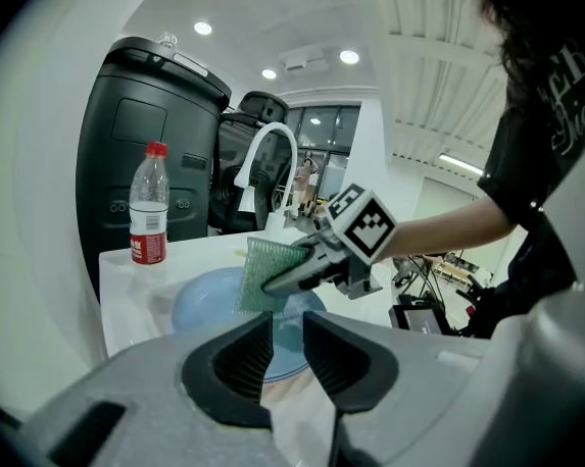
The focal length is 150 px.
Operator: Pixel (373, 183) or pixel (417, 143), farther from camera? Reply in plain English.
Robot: Pixel (373, 183) is the farther one.
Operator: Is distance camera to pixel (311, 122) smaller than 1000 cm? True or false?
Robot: true
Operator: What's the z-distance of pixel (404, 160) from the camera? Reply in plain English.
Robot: It's roughly 392 cm from the lens.
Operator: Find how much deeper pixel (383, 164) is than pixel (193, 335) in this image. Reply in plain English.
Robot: About 420 cm.
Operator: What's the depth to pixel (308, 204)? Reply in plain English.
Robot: Depth: 534 cm.
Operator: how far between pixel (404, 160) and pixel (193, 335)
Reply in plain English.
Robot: About 571 cm apart.
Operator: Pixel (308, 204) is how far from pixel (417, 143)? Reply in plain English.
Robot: Straight line: 367 cm.
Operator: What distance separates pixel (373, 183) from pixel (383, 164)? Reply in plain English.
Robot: It's about 68 cm.
